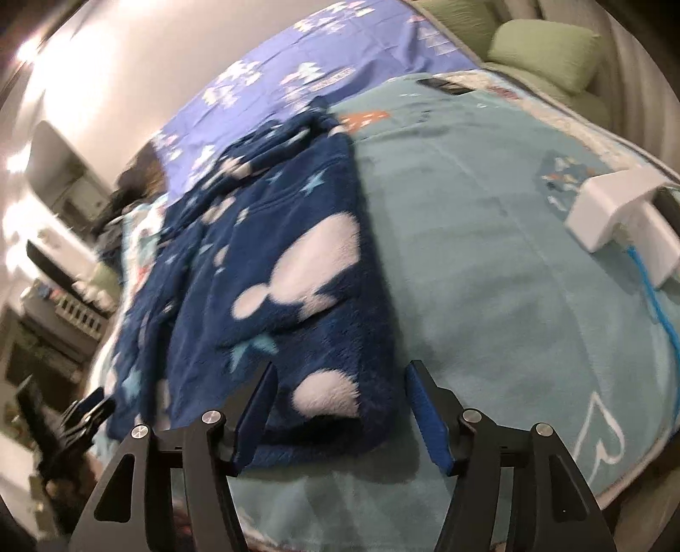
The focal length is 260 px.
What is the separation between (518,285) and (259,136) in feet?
1.560

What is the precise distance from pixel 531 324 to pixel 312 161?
22.7 centimetres

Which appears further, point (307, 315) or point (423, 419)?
point (307, 315)

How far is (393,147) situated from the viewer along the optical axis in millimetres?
230

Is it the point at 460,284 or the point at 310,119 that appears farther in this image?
the point at 310,119

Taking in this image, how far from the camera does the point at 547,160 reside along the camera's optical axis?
0.174 meters

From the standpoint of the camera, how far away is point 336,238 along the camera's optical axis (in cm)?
14.0

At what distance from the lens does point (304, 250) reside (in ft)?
0.493

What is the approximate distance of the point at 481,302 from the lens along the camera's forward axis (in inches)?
4.55

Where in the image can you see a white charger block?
(615, 207)

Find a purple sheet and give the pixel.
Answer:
(298, 63)

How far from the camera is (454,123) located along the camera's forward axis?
24.6cm

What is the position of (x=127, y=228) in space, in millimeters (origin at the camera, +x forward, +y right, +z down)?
(1017, -1157, -377)

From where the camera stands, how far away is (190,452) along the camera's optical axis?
0.176 feet

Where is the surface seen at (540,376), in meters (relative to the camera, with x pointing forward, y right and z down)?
(0.086, 0.086, 0.034)

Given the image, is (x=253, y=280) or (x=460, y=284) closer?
(x=460, y=284)

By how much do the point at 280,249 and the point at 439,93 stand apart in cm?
49.5

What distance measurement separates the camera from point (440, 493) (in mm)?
81

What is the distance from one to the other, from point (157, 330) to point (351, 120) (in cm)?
36.5

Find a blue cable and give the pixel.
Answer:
[655,305]
